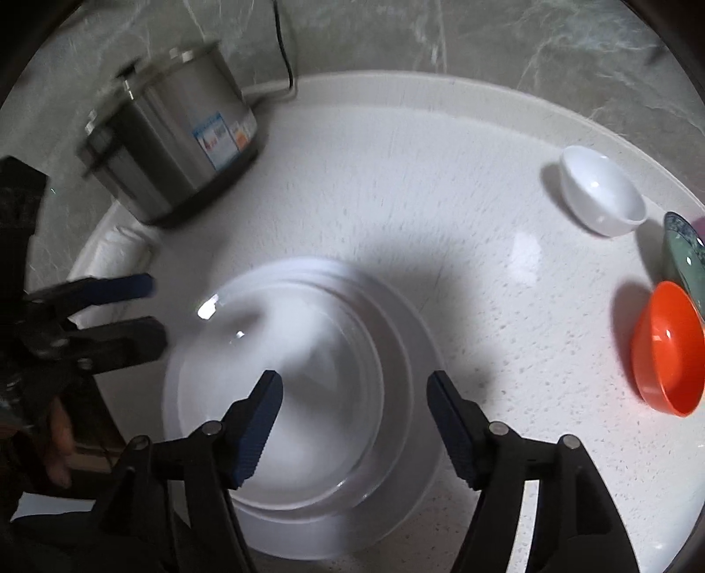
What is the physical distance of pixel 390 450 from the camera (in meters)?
0.140

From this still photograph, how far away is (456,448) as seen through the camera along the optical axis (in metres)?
0.078

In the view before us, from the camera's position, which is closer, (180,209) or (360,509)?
(360,509)

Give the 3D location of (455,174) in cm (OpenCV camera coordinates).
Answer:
(11.1, -13.3, 24.5)

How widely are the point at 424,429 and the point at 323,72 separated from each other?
0.497m

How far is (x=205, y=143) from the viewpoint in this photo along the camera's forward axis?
244 millimetres

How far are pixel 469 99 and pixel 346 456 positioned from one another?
0.422 metres

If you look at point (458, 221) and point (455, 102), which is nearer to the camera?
point (458, 221)

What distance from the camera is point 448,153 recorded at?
0.261 metres

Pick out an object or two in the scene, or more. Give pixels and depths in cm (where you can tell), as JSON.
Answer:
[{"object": "steel pot", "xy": [172, 146], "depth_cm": 21.5}, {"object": "orange bowl", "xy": [668, 348]}, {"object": "counter", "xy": [397, 199], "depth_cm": 24.4}, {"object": "green patterned bowl", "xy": [683, 256]}, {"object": "folded white cloth", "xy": [119, 256]}, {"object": "white bowl", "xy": [602, 196]}]

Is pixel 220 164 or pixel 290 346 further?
pixel 220 164

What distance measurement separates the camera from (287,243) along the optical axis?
0.248 metres

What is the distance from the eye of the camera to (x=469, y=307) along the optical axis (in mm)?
184

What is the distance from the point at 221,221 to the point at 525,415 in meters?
0.358

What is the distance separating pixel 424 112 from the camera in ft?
1.025

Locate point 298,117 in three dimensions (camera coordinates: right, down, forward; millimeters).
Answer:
(-90, -310, 374)

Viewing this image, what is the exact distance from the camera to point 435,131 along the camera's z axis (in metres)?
0.286

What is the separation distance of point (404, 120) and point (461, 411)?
36.9 centimetres
